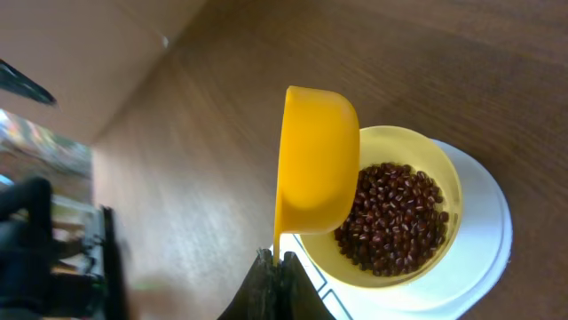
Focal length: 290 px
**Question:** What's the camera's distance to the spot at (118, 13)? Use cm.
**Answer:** ~72.8 cm

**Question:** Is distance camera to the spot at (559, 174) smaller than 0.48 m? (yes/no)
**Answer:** Yes

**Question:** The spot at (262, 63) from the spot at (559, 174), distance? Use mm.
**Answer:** ~425 mm

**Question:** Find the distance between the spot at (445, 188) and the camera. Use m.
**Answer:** ~0.210 m

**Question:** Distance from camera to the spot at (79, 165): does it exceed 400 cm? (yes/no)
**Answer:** No

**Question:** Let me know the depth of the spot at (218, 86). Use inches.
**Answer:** ~22.3 in

